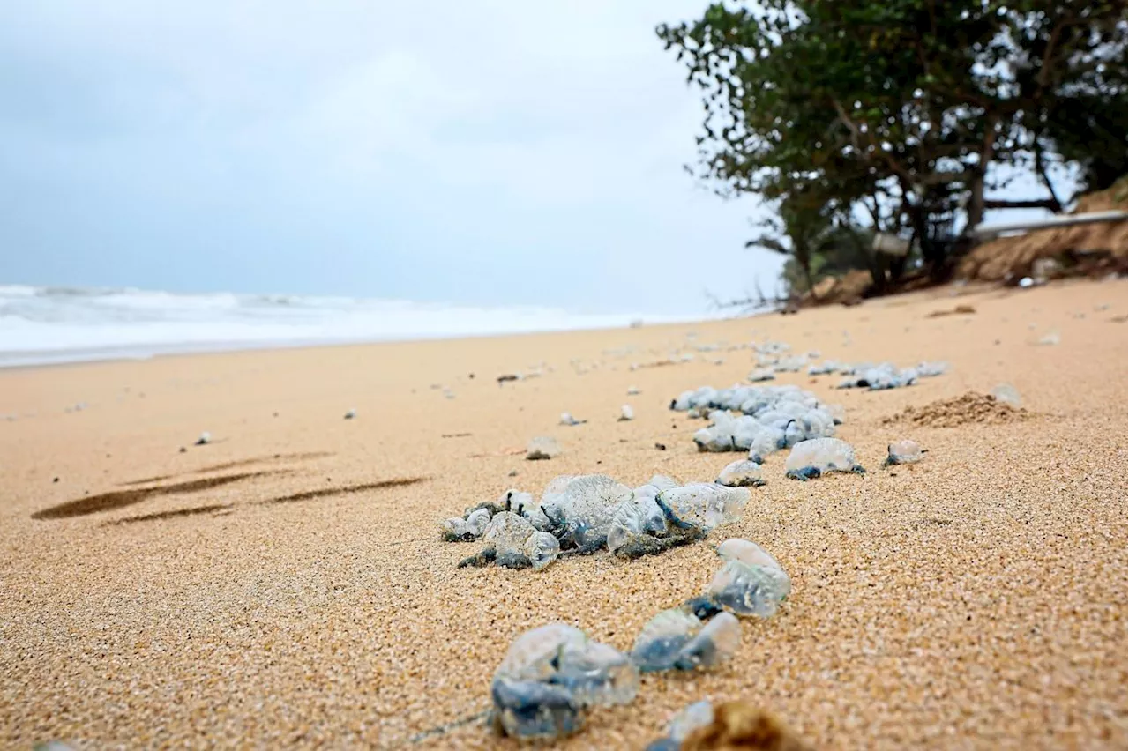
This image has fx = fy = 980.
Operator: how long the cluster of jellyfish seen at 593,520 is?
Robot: About 25.3 cm
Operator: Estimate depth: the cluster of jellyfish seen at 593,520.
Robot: About 79.6 cm
